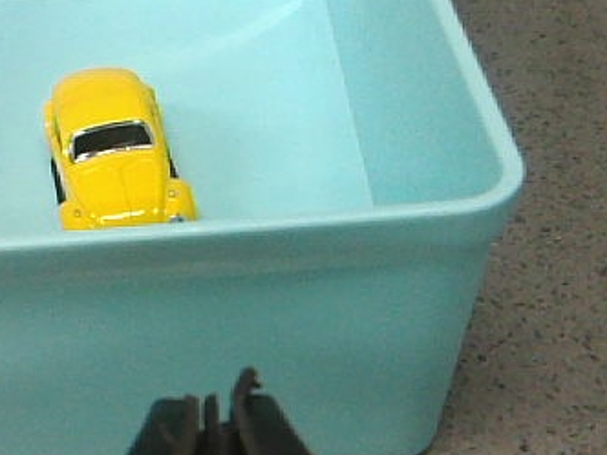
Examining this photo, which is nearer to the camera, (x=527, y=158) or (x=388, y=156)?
(x=388, y=156)

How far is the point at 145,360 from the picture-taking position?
20.7 centimetres

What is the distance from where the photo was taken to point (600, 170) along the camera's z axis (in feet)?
1.147

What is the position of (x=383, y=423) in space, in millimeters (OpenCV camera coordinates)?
(20, 51, 235)

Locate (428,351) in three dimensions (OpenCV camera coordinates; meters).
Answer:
(0.029, 0.029, 0.214)

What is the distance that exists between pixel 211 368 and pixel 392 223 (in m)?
0.061

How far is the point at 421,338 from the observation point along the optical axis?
210 millimetres

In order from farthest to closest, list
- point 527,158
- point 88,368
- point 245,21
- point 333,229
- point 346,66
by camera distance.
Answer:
point 245,21 > point 346,66 > point 527,158 > point 88,368 > point 333,229

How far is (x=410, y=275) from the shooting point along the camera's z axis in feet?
0.630

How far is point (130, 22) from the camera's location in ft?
1.448

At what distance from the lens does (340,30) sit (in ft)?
1.313

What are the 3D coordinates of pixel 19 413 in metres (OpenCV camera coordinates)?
(-0.071, 0.047, 0.217)

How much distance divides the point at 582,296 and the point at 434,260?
0.423 feet

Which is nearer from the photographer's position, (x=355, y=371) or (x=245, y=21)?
(x=355, y=371)

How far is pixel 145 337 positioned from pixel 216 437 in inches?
3.45

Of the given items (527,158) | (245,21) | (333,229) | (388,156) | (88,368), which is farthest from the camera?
(245,21)

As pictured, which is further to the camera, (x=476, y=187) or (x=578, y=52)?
(x=578, y=52)

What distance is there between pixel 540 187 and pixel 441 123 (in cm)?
11.8

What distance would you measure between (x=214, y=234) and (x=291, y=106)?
0.213 m

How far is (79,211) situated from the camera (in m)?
0.299

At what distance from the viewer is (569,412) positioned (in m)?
0.267

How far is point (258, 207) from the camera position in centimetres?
33.5

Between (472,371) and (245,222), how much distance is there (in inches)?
4.98
